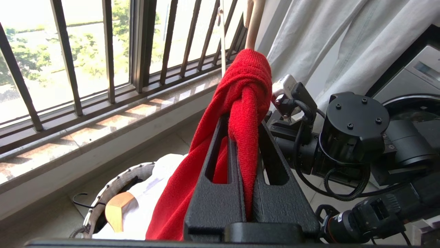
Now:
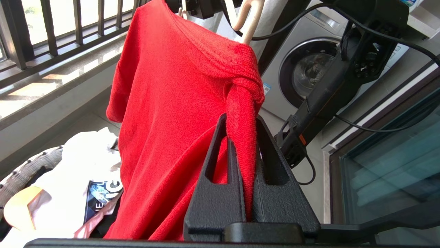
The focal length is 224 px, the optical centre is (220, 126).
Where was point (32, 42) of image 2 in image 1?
[150, 72]
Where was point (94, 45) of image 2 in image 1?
[191, 78]
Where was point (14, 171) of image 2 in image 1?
[118, 176]
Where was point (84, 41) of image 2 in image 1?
[186, 74]
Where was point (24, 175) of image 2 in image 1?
[123, 180]
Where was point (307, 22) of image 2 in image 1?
[410, 77]
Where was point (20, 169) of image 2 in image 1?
[122, 175]
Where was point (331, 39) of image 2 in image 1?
[438, 97]
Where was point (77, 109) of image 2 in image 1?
[166, 129]
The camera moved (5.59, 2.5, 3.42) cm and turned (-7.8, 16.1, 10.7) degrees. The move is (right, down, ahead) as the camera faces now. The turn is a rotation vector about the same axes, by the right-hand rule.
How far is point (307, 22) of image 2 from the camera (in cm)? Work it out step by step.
Same point in image 1: (410, 77)
Lens distortion: small
Without the rotation = (410, 77) rotated by (7.8, -16.1, -10.7) degrees = (314, 29)
Shift in x = 314 − 307 = 7 px, too small to triangulate
Depth ≈ 126.8 cm
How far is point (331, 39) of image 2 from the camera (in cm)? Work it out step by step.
Same point in image 1: (438, 97)
Lens distortion: small
Without the rotation = (438, 97) rotated by (7.8, -16.1, -10.7) degrees = (335, 45)
Shift in y = 45 − 39 = 6 px, too small to triangulate
Depth ≈ 127.2 cm
